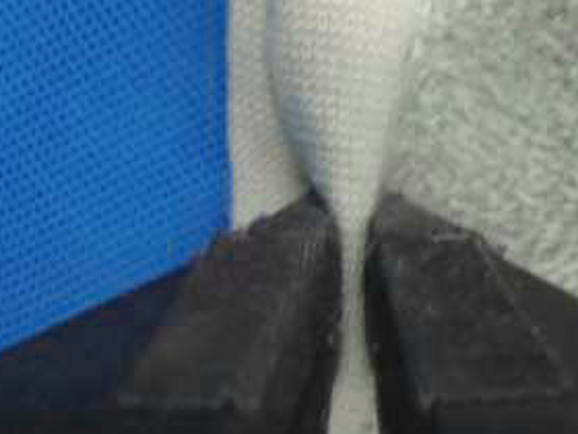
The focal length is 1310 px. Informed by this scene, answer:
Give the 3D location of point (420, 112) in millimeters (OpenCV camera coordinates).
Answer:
(14, -11, 140)

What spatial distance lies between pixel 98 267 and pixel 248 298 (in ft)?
0.167

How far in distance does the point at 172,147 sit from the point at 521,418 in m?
0.074

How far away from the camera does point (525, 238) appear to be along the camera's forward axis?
5.67 inches

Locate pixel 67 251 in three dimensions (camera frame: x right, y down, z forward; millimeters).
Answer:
(-26, 4, 156)

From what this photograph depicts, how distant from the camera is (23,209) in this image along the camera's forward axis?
155 millimetres

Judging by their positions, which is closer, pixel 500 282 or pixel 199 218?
pixel 500 282

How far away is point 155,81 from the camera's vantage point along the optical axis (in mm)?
146

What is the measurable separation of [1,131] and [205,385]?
7.2cm

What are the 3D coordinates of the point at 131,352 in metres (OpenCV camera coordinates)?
(-0.012, 0.010, 0.098)

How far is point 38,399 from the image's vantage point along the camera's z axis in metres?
0.090

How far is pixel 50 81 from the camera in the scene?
0.489 ft

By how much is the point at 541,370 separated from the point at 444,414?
0.011m

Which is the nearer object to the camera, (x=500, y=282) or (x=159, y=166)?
(x=500, y=282)

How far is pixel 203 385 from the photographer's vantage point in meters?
0.089

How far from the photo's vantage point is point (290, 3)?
13.0cm

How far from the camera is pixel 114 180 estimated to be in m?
0.151

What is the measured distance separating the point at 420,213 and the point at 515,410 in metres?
0.054

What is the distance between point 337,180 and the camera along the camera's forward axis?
0.440 feet

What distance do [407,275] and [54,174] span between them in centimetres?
5.3
